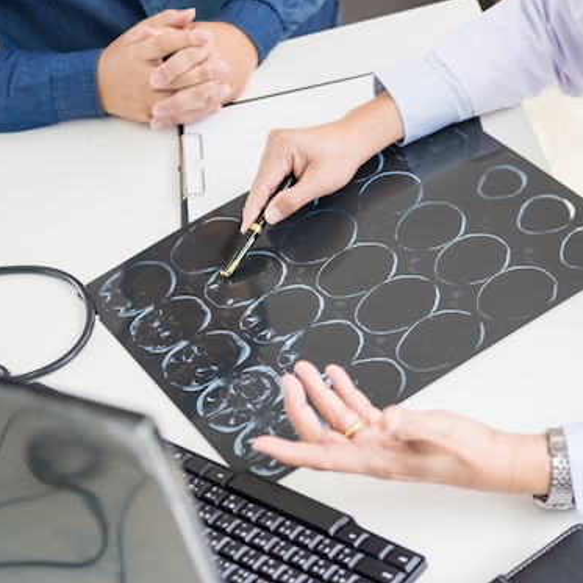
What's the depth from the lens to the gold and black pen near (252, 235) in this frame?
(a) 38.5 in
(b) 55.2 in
b
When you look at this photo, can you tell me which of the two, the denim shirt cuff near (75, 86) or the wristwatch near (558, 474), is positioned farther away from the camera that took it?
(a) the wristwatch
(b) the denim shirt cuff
b
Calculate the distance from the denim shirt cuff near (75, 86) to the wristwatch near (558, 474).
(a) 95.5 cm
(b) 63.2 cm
b
